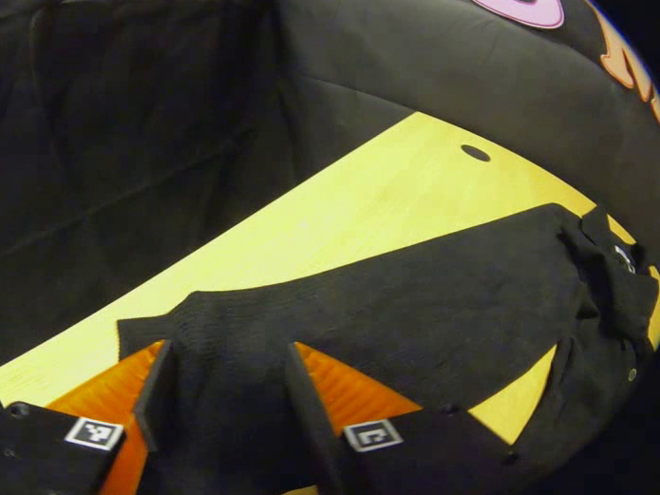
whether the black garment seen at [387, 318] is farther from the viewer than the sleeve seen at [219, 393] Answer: Yes.
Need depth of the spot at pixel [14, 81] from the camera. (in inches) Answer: Roughly 5.4 in.
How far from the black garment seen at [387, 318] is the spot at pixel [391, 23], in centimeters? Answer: Roughly 67.4 cm.
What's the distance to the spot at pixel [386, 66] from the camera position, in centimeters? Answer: Roughly 56.1 cm.
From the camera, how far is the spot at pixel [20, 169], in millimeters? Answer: Roughly 201 mm.
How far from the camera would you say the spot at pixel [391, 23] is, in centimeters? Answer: Roughly 48.1 cm.
